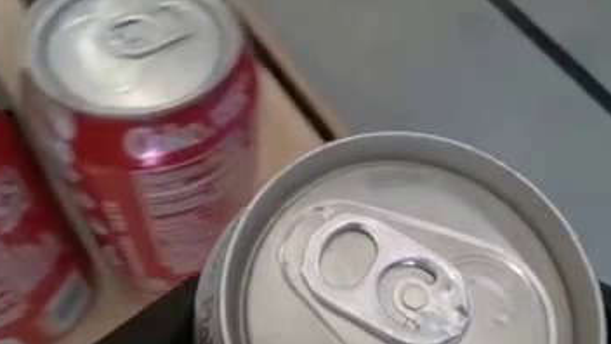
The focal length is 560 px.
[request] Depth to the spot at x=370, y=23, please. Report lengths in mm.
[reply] It's 1626 mm away.
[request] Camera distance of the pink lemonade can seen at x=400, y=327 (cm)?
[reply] Somewhere near 7.7 cm.
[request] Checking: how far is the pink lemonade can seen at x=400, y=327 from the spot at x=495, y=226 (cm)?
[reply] Roughly 2.5 cm.
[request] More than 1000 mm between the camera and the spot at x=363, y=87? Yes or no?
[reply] Yes.
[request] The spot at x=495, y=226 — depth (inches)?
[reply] Looks like 3.5 in.
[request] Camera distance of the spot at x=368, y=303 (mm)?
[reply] Depth: 78 mm.
